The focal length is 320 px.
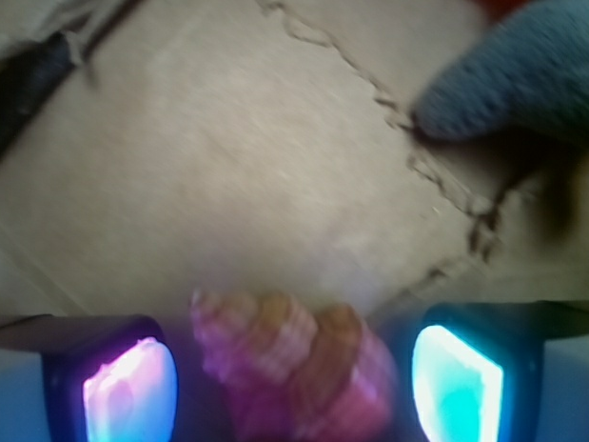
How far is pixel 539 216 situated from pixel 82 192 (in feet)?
0.394

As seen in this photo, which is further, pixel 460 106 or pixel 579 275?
pixel 579 275

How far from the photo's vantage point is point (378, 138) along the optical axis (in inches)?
3.20

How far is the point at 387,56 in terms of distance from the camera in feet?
0.267

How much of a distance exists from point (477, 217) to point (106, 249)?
0.315ft

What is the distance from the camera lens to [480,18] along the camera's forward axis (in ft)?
0.277

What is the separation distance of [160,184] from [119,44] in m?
0.037

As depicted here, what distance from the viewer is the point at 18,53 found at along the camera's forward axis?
6.0 cm

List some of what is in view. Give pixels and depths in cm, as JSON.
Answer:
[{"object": "shell", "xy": [295, 372], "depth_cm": 6.7}]

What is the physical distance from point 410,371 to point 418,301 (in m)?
0.019

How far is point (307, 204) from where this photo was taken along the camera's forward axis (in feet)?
0.262

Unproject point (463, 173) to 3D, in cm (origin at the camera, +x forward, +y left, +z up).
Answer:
(8.3, -4.4, 1.2)

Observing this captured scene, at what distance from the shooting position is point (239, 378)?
0.068 meters

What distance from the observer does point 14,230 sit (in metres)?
0.072

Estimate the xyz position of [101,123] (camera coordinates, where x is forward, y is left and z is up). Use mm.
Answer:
(73, 47, 24)

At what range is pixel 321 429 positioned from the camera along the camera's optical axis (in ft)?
0.211
